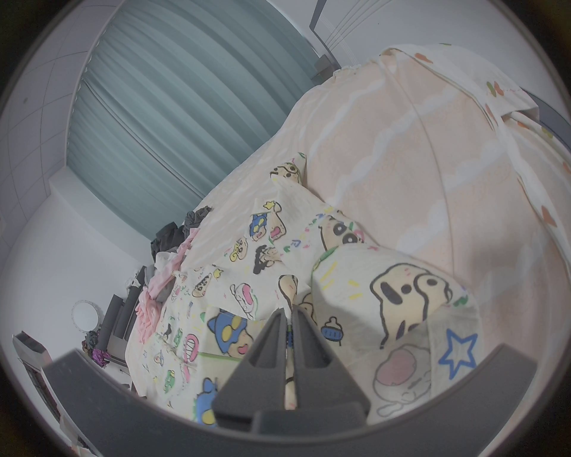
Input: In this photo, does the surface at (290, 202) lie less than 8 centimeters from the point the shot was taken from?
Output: no
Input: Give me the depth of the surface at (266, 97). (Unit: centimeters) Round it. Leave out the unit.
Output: 101
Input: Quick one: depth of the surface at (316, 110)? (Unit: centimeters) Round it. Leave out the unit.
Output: 20
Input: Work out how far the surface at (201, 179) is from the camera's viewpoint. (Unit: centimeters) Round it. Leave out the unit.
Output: 148
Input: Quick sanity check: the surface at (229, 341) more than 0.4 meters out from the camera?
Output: no
